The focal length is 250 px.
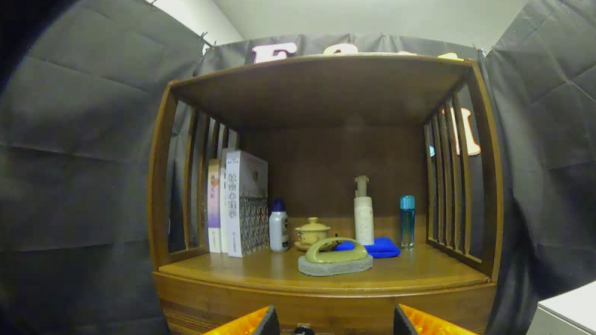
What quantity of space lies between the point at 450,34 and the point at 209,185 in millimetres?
1903

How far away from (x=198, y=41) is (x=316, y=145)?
1.252m

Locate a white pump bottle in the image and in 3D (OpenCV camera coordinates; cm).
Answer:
(364, 211), at (15.0, 11.4, 54.1)

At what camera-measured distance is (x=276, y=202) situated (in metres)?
0.555

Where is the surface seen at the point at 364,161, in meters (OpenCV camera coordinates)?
(0.178, -0.023, 0.650)

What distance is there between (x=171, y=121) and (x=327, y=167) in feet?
1.372

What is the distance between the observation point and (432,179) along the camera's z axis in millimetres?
559

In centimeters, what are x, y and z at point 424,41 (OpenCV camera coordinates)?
(72.4, -95.1, 121.1)

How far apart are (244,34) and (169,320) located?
222.5 cm

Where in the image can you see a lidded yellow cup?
(312, 232)

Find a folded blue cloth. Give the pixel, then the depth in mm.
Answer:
(380, 247), 449 mm

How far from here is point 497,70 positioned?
3.088 feet

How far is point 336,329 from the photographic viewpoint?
0.252 meters

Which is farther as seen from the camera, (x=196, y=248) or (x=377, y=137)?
(x=377, y=137)

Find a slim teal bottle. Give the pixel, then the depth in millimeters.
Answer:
(407,221), 506 millimeters

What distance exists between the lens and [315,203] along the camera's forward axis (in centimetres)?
65.2

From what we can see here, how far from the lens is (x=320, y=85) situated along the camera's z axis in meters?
0.437

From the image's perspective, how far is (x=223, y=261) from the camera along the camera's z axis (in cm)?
42.6

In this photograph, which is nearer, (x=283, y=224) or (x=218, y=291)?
(x=218, y=291)

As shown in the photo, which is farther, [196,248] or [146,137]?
[146,137]

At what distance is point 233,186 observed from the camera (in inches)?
19.53

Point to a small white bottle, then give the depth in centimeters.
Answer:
[278, 226], 52.8 centimeters

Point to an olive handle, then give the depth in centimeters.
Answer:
(335,254), 37.0 centimeters
